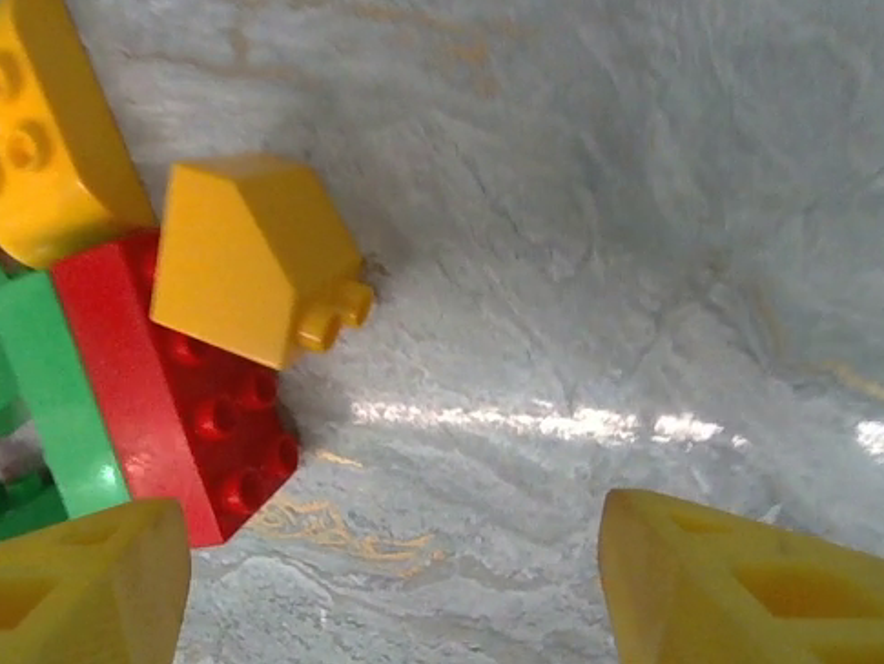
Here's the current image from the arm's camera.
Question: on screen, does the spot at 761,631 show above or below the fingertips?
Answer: Below.

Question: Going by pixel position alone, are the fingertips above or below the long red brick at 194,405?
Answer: Below.

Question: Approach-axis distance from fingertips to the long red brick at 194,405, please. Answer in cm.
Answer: Approximately 4.6 cm.

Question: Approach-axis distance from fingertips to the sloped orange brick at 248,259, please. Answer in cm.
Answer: Approximately 4.4 cm.

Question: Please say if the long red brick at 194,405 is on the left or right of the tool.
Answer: Left.

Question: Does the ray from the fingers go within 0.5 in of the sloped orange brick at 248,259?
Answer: No.

